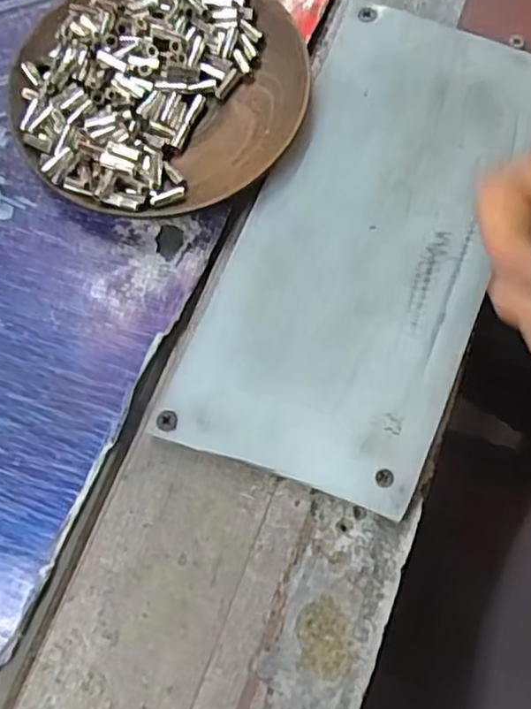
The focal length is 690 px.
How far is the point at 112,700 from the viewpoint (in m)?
0.230

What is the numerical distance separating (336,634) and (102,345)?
130 millimetres

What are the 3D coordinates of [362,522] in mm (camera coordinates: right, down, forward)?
(34, 58, 240)

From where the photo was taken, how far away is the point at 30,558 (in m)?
0.240

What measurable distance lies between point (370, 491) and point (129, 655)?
0.095 metres

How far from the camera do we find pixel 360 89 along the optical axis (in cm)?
27.4

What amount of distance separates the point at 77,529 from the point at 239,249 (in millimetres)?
114

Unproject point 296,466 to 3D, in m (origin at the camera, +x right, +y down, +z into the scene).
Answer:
(0.011, 0.038, 0.238)

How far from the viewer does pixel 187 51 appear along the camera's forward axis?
277 mm

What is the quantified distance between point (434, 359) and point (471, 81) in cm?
12.0

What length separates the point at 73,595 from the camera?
0.789 ft

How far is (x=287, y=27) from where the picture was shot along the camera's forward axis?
273 millimetres

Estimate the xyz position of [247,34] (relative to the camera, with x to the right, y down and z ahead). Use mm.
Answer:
(-7, -133, 279)

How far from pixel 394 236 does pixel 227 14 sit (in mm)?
118

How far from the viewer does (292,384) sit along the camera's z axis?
243mm

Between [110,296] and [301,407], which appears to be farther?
[110,296]

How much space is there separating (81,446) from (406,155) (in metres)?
0.165

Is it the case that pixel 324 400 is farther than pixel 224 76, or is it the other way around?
pixel 224 76

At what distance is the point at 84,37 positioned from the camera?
0.902 ft

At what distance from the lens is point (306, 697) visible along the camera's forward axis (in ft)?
0.743
